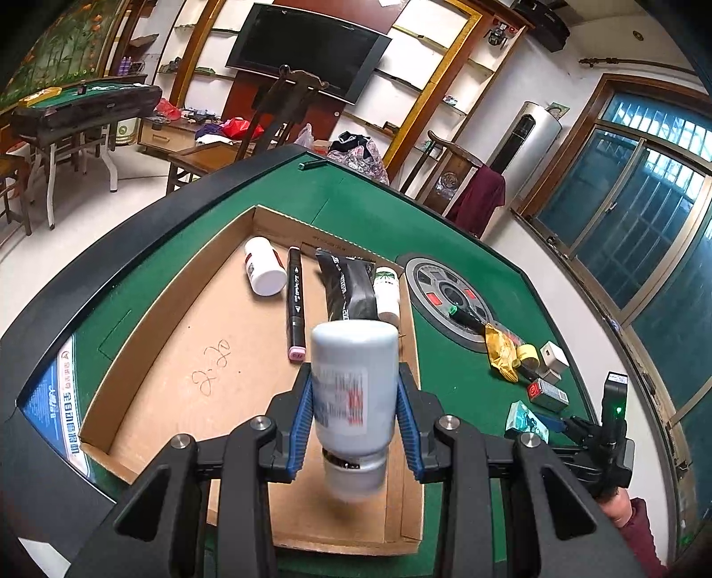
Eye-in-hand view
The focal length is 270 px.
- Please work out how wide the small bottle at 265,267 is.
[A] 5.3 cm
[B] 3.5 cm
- [B] 3.5 cm
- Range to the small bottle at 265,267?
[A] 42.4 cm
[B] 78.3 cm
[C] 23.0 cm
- [C] 23.0 cm
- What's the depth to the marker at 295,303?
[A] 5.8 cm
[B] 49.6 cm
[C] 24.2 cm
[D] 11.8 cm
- [C] 24.2 cm
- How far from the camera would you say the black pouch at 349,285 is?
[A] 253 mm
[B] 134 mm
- [A] 253 mm
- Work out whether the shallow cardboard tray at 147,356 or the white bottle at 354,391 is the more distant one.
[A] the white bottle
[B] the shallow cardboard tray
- [B] the shallow cardboard tray
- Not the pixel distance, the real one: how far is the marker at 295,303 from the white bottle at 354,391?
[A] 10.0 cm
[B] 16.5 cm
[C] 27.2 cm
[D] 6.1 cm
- [B] 16.5 cm
